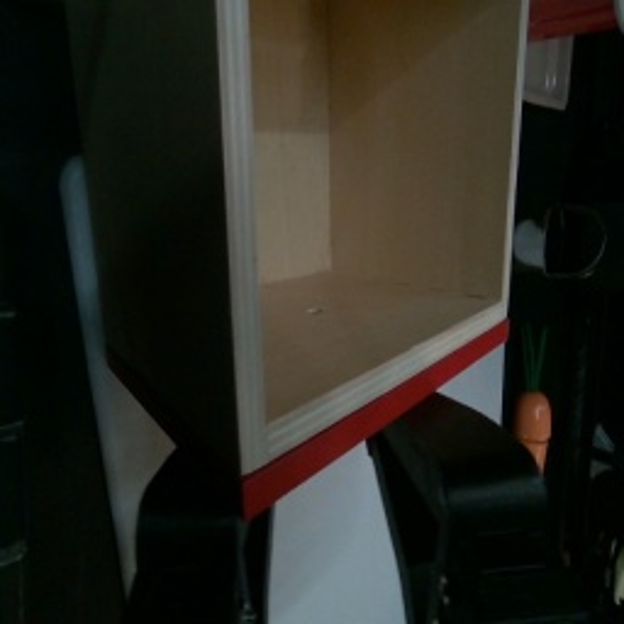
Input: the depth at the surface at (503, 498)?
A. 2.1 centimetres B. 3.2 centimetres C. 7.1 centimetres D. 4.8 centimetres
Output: C.
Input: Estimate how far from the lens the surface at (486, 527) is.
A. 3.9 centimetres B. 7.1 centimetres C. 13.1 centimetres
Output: B.
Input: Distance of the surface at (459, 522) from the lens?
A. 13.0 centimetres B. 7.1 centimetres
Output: B.
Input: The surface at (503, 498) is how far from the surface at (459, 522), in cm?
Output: 0.9 centimetres.
